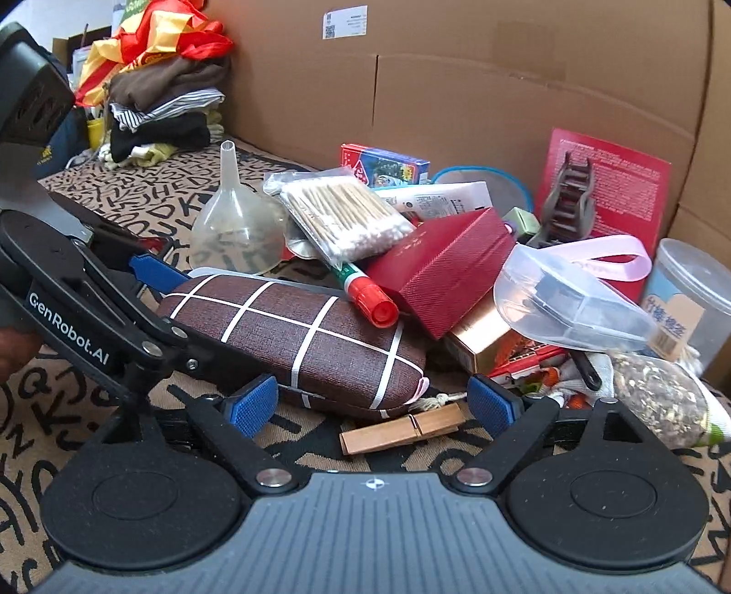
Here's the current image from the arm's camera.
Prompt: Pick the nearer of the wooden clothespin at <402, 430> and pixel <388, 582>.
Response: pixel <388, 582>

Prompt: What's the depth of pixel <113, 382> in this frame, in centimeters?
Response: approx. 7.4 cm

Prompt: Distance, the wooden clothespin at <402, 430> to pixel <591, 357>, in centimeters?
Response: approx. 10.8 cm

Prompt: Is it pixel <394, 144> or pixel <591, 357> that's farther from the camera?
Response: pixel <394, 144>

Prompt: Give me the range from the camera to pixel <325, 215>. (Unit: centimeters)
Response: approx. 22.1 cm

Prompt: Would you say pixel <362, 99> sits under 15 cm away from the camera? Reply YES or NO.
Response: NO

